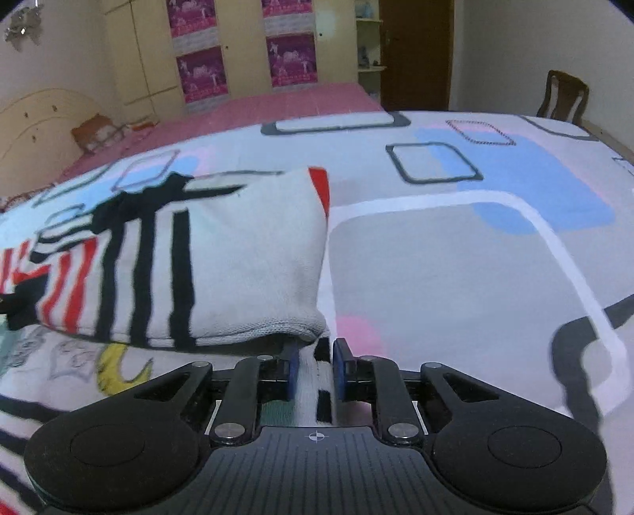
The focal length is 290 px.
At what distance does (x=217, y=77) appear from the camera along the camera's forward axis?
6.170 ft

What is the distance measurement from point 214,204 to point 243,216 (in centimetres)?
4.7

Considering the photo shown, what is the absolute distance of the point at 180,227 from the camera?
25.6 cm

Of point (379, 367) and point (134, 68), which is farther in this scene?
point (134, 68)

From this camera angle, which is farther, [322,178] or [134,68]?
[134,68]

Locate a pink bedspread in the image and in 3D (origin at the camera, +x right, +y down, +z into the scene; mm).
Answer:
[277, 107], at (-208, -865, 1357)

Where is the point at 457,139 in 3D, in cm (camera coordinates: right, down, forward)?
(21.1, -20.2, 37.7)

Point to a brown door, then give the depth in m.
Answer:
[416, 52], 2.170 m

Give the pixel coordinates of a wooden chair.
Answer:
(563,97)

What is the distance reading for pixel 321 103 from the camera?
4.397 feet

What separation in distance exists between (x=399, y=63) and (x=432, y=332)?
3.04m

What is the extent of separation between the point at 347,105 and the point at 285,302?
4.559 feet

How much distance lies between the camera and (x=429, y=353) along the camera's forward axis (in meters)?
0.16

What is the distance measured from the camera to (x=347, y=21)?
1.68m

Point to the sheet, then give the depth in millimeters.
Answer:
[456, 277], 192 millimeters

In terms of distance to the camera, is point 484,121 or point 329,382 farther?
point 484,121

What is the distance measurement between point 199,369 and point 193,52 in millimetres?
2558

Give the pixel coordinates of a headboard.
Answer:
[40,123]

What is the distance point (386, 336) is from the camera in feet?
0.54

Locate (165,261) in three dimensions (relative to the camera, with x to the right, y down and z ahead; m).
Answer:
(-0.129, -0.010, 0.226)

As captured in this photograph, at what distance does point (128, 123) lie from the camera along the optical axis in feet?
6.34

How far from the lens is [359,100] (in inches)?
52.91
